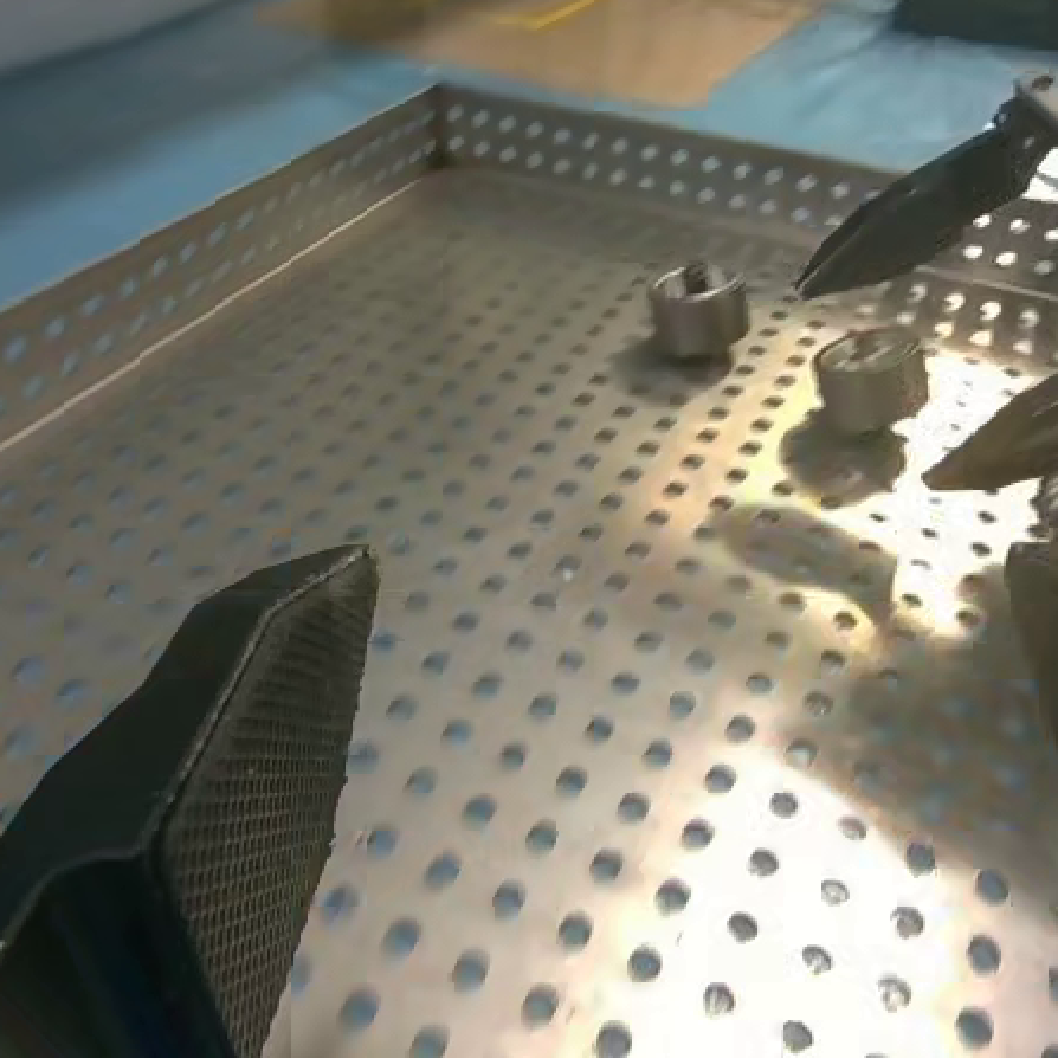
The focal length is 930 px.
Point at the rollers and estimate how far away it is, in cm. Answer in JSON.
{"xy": [869, 372], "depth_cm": 28.7}
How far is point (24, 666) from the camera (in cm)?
20.9
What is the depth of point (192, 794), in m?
0.061
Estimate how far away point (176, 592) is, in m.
0.229
